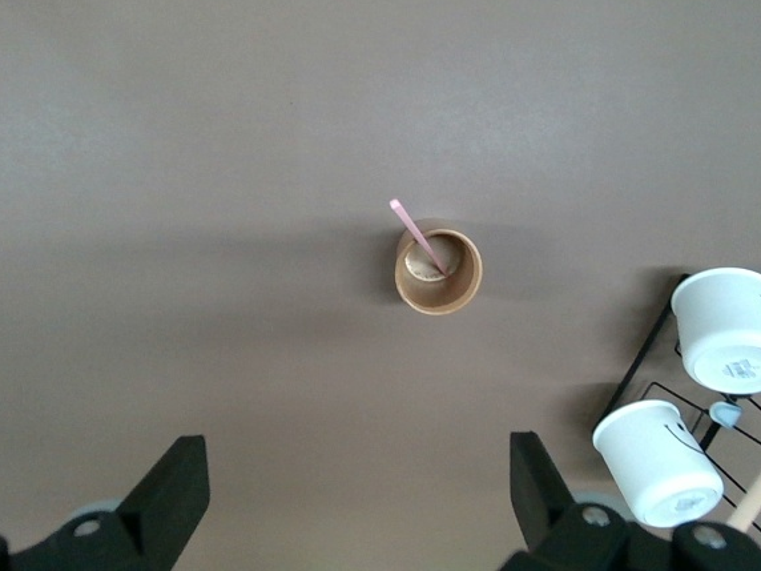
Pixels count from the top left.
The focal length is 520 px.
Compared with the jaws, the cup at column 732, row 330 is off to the right.
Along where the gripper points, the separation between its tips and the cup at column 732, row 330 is 276 millimetres.
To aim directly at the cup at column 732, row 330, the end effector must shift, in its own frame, down.
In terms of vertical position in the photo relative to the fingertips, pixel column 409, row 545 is further down.
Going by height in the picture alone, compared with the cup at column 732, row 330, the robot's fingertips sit lower.
